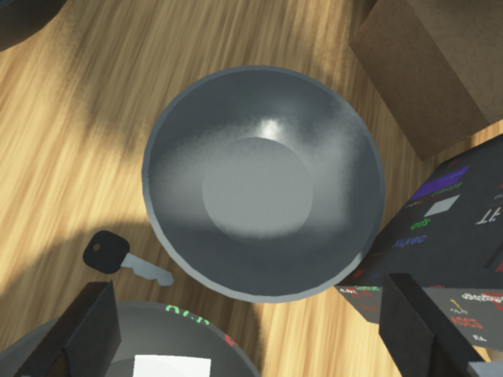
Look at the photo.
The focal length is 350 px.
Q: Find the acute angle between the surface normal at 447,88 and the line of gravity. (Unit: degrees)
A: 90°
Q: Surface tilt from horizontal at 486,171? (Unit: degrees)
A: 90°
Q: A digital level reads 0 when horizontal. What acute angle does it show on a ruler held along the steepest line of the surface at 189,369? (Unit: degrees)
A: 33°
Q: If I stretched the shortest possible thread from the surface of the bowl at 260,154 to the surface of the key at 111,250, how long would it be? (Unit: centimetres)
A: 2.1 cm
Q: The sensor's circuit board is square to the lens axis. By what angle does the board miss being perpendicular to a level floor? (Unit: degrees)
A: 72°
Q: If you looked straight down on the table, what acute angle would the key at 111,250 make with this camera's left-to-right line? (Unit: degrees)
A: 24°
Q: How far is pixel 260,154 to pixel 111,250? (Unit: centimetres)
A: 9.5 cm
